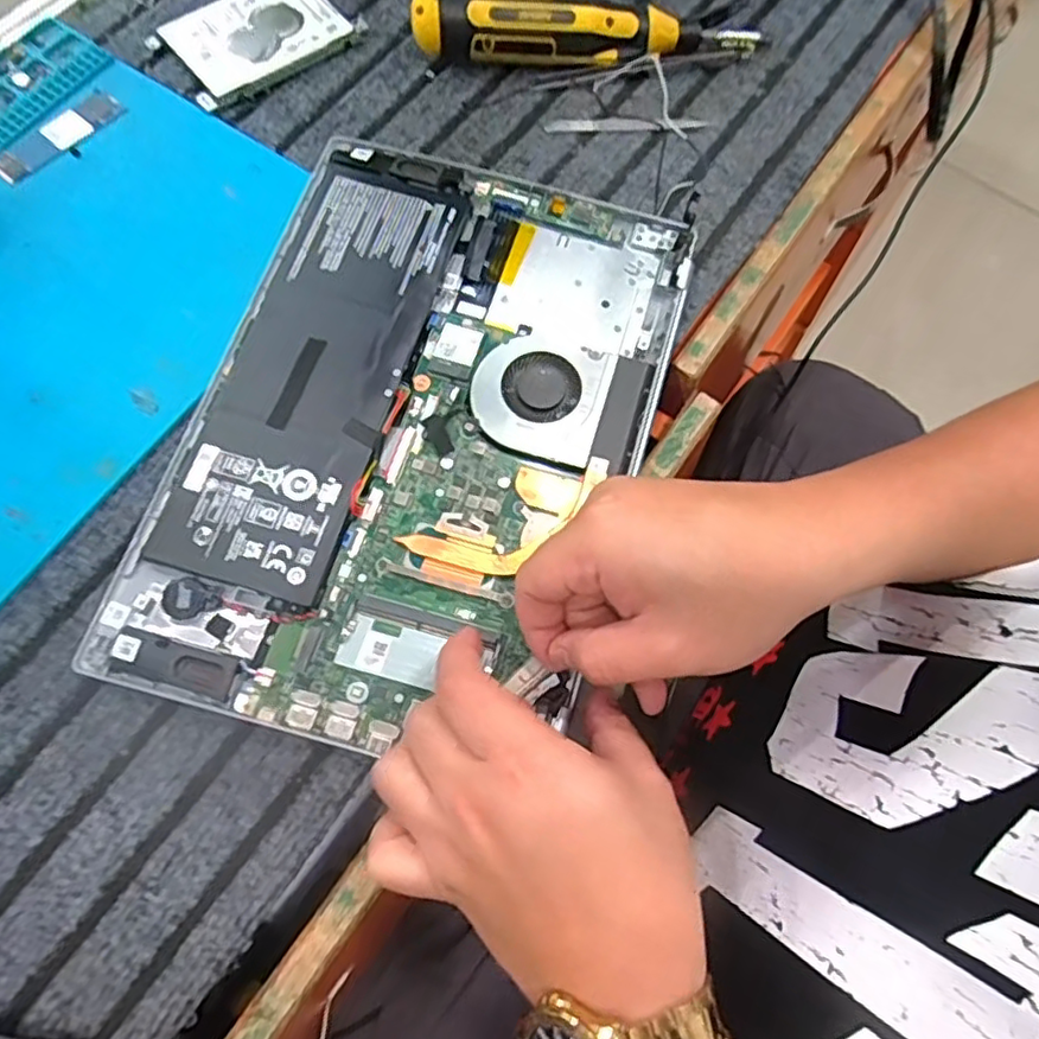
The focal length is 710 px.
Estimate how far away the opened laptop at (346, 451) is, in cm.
35.8
